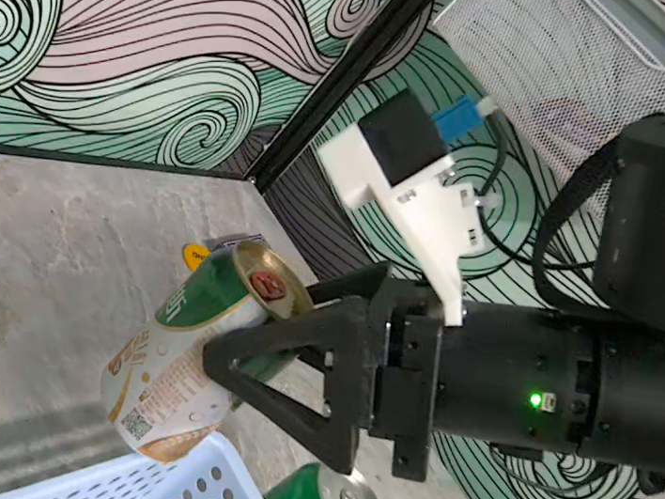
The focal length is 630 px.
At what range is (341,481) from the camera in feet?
1.327

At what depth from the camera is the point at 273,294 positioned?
1.028 feet

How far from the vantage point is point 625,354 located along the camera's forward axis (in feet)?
0.934

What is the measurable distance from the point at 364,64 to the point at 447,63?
0.331ft

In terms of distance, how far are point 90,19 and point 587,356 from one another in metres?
0.481

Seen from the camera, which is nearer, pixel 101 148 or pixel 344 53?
pixel 101 148

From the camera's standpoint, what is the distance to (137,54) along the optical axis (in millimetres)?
626

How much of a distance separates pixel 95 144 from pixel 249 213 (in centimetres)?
21.9

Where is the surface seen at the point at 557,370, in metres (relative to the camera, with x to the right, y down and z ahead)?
(0.086, 0.047, 0.284)

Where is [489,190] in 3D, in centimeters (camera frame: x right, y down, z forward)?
(17.0, -6.2, 81.7)

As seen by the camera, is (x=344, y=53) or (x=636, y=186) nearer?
(x=636, y=186)

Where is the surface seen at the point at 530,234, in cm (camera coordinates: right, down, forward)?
(21.0, -1.3, 80.0)

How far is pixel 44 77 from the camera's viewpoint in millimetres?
561

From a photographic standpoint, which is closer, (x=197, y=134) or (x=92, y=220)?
(x=92, y=220)

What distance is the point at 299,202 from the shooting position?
907 mm

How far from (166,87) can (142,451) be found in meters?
0.460

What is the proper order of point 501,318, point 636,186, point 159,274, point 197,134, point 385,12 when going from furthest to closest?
1. point 385,12
2. point 197,134
3. point 159,274
4. point 501,318
5. point 636,186

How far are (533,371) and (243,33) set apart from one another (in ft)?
1.775

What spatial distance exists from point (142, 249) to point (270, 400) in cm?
35.5

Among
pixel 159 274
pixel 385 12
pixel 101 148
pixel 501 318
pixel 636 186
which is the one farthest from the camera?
pixel 385 12

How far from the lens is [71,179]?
590mm

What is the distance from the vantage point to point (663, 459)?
0.279 meters

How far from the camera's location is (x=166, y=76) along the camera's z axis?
0.677 metres
